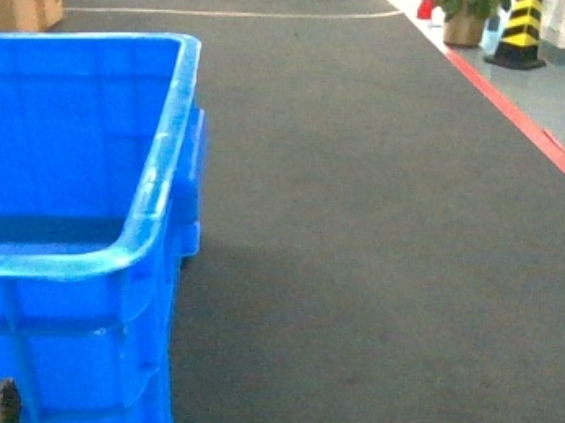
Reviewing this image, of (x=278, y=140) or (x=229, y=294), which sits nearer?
(x=229, y=294)

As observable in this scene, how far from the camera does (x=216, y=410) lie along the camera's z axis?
1.230 ft

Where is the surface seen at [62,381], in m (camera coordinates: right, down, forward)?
(-0.085, 0.066, 0.243)

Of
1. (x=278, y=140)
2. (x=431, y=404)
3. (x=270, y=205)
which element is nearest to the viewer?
(x=431, y=404)

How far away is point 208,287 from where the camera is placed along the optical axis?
48.9 cm

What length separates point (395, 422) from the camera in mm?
378

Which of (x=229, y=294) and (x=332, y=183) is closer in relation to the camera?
(x=229, y=294)

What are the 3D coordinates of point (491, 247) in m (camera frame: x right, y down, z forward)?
(0.177, 0.032, 0.576)

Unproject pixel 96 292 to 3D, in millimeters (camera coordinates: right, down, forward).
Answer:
(-66, 29, 225)

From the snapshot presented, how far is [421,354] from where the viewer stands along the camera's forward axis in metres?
0.44

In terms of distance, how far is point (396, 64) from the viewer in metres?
1.09

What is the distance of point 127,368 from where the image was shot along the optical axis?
250mm

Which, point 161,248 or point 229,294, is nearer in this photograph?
point 161,248

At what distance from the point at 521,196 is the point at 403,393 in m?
0.35

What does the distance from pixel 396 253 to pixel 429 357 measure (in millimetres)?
137

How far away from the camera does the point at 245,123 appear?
32.90 inches

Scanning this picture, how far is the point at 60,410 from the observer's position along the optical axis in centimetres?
25.1

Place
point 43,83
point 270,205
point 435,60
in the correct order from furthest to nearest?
point 435,60
point 270,205
point 43,83

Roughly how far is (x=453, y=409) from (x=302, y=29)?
1.01 meters

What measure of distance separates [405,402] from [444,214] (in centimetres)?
27.2

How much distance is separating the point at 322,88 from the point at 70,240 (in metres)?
0.55

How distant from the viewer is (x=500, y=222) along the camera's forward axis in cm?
62.0

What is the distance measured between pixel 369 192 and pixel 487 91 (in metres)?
0.42
